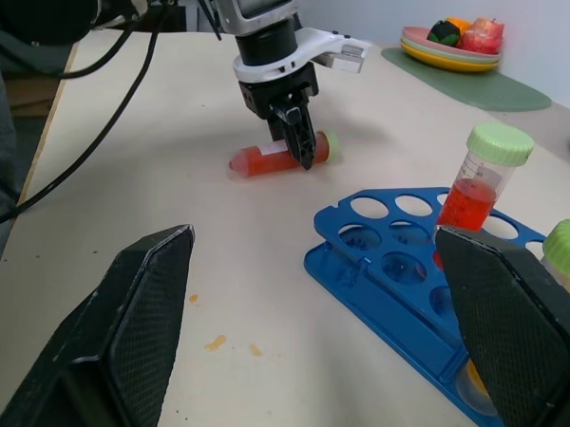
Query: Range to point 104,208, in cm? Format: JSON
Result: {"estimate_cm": 29.8}
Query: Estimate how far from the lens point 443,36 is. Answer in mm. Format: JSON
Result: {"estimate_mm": 703}
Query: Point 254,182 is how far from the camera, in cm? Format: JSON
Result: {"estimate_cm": 35.0}
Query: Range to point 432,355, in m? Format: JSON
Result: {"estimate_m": 0.206}
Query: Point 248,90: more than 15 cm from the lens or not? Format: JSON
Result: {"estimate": true}
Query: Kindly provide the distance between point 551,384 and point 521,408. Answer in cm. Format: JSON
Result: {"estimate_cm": 1.0}
